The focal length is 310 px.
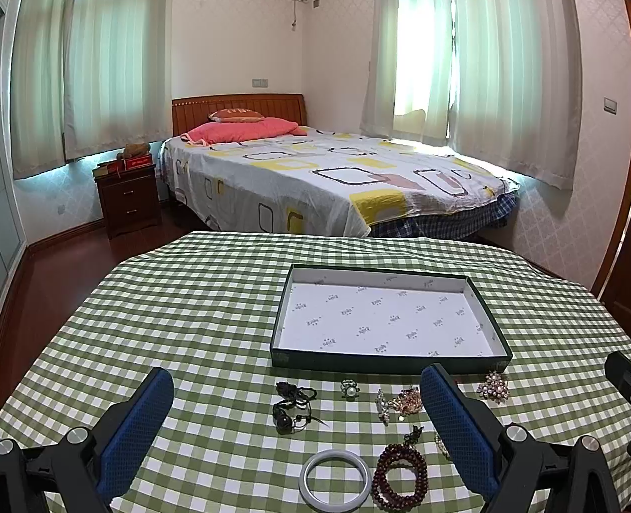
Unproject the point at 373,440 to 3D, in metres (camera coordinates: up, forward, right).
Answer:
(-0.193, 0.278, 0.065)

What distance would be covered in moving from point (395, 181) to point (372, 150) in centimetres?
78.4

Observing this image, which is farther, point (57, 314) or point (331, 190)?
point (57, 314)

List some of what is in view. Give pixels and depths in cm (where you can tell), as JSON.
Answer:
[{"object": "black cord", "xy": [291, 407]}, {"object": "box", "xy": [386, 360], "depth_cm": 34.9}, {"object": "bangle", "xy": [334, 482]}, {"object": "small ring", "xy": [349, 388]}, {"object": "counter", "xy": [193, 310], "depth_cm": 46.4}, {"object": "dark beads", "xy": [399, 475], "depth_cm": 24.0}]

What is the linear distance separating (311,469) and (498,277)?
562 mm

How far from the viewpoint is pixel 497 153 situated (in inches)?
61.24

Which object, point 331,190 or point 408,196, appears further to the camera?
point 408,196

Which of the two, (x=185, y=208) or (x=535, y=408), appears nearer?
(x=535, y=408)

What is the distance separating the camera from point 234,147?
176.1cm

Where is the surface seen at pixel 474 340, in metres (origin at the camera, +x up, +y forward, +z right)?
(-0.125, 0.419, 0.250)

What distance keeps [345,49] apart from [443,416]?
2930 mm

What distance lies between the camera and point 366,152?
1.59 m

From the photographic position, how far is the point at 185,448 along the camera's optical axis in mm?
252

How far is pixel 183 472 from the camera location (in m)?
0.23

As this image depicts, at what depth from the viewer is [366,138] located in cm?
235.9

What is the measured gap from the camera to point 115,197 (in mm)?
1811

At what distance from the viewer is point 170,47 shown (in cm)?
180.7

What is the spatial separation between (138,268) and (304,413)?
478 millimetres
